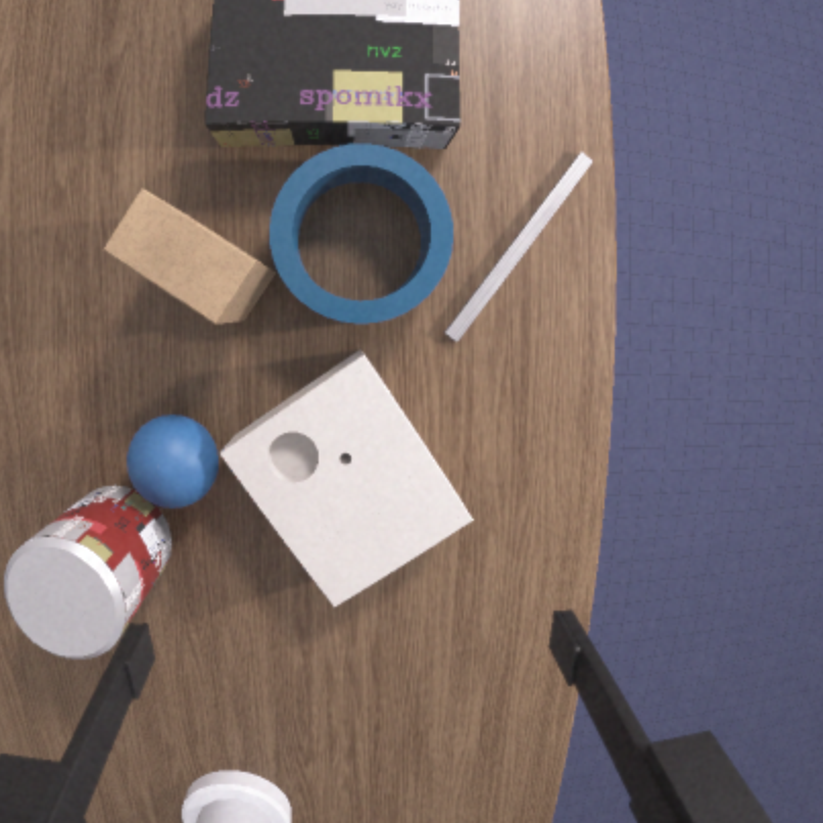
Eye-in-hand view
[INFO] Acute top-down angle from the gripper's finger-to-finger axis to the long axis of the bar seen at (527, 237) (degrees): 52
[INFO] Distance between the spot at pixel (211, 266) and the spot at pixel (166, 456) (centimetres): 11.5
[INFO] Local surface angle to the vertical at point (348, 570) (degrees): 90
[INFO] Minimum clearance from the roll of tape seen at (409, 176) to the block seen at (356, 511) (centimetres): 1.7
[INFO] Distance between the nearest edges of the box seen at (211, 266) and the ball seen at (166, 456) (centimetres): 6.5
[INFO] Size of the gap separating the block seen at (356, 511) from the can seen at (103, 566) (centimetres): 7.1
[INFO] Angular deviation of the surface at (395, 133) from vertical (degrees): 0
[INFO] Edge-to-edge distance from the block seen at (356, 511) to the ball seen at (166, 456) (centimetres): 0.8
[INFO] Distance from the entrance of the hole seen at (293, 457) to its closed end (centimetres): 1.3
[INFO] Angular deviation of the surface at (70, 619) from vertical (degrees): 90
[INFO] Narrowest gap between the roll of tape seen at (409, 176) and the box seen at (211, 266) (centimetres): 0.5
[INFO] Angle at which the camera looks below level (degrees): 79
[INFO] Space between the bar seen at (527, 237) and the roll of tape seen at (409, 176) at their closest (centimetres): 2.6
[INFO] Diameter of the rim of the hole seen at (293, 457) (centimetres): 2.9
